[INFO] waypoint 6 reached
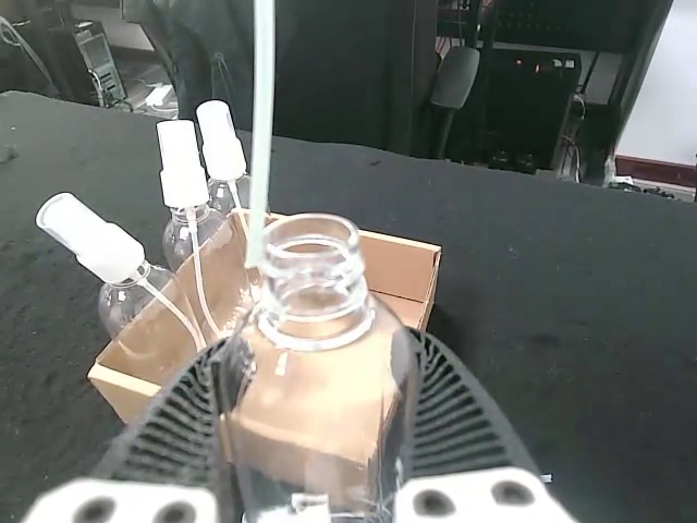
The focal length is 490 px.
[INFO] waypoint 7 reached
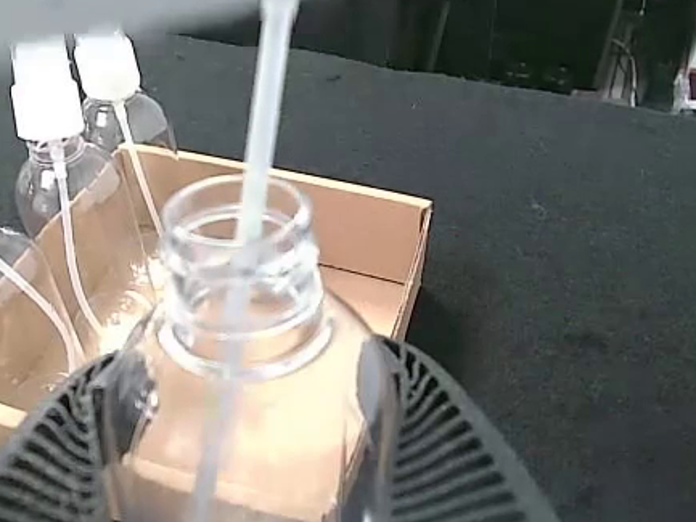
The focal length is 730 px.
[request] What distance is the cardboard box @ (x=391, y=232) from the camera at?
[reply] 32.3 cm
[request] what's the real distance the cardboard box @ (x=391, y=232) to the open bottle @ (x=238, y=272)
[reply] 22.9 cm
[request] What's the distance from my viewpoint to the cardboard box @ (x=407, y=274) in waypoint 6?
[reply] 32.9 cm
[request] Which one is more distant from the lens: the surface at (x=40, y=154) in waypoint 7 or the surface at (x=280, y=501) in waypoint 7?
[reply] the surface at (x=40, y=154) in waypoint 7
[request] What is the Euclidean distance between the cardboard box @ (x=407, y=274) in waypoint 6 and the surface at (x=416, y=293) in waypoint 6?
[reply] 1.7 cm
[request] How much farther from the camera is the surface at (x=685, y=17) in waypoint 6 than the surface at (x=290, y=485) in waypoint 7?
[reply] 118.7 cm
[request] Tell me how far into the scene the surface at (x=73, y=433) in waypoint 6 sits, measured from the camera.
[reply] 28.9 cm
